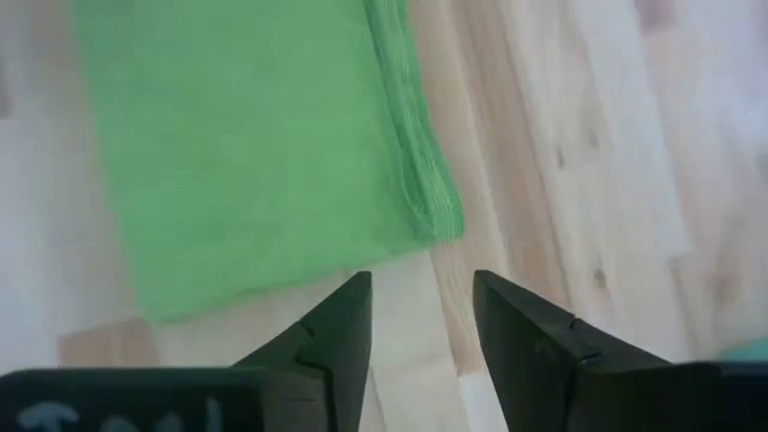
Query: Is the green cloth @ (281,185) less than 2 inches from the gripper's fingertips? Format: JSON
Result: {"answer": false}
